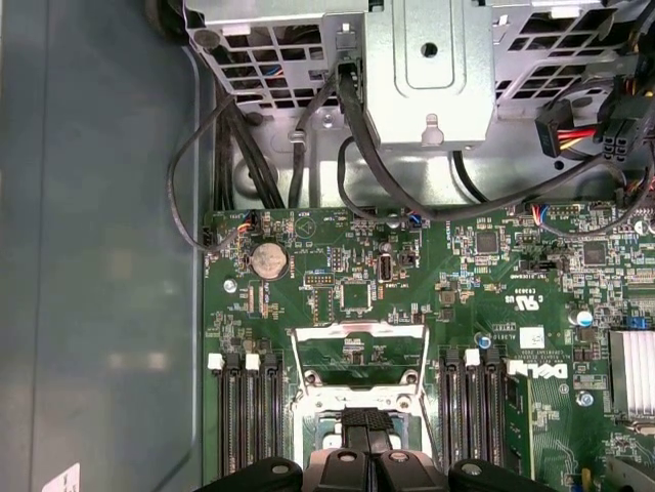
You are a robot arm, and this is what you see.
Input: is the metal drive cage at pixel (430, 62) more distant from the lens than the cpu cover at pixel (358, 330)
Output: nope
